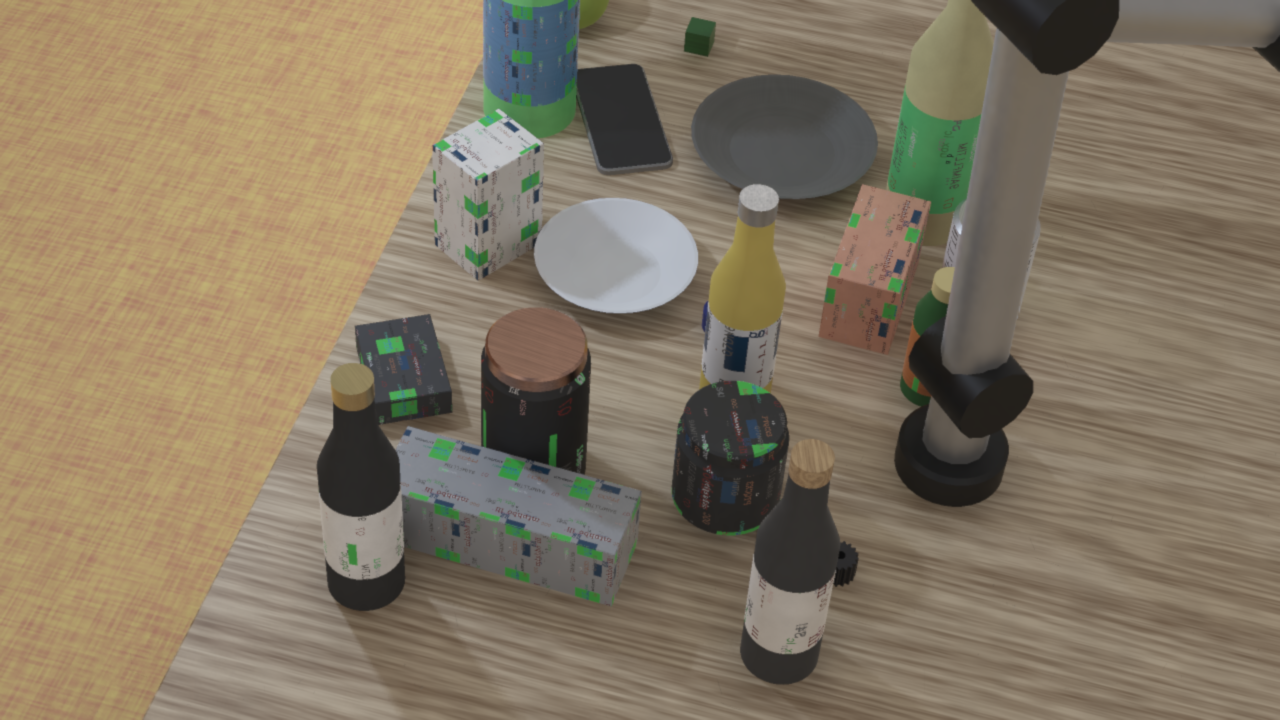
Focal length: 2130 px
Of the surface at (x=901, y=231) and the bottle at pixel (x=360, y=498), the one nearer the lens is the bottle at pixel (x=360, y=498).
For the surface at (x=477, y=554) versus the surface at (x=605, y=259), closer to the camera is the surface at (x=477, y=554).
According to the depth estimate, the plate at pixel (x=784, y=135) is 6.6 feet from the camera.
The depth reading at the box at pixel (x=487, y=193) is 5.9 feet.
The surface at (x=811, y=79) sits 6.7 feet from the camera.
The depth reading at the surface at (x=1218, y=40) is 4.9 feet.
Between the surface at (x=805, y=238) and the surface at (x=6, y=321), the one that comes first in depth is the surface at (x=805, y=238).
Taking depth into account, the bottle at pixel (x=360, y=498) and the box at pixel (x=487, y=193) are 1.2 feet apart.
